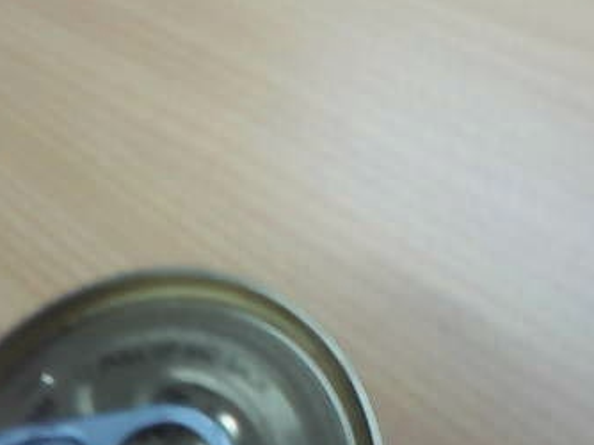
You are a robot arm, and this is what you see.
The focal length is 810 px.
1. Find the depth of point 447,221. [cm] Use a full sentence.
Point 447,221 lies at roughly 14.8 centimetres from the camera.
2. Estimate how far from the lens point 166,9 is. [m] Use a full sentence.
Measured from the camera, point 166,9 is 0.185 metres away.
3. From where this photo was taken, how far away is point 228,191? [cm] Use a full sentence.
Looking through the camera, point 228,191 is about 15.8 centimetres away.
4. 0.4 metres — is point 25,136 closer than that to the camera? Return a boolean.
True
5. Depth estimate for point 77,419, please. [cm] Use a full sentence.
The camera is separated from point 77,419 by 10.2 centimetres.
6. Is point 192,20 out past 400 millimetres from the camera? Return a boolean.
False
